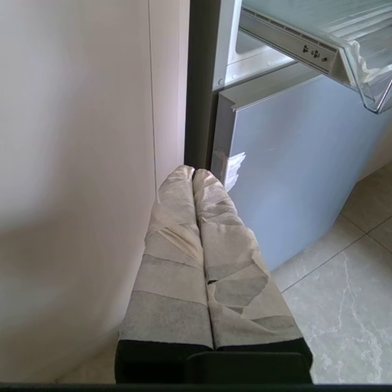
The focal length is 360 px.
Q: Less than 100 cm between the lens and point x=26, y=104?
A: yes
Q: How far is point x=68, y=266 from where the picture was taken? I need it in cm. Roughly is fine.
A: 68 cm
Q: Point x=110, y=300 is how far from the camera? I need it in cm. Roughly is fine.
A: 87 cm
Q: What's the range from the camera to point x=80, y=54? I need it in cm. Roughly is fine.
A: 44 cm
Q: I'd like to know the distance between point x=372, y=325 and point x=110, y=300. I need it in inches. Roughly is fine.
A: 33 in
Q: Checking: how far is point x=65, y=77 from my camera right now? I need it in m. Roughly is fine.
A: 0.44 m
